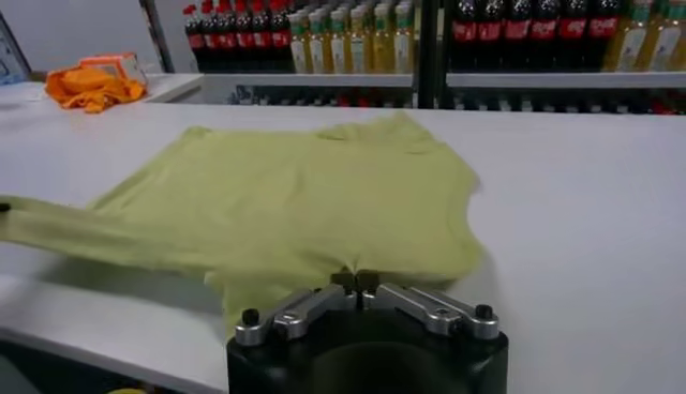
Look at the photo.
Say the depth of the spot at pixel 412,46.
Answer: 113.6cm
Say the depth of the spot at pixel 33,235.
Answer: 36.8cm
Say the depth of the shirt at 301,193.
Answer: 48.2cm
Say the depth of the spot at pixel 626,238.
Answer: 37.1cm
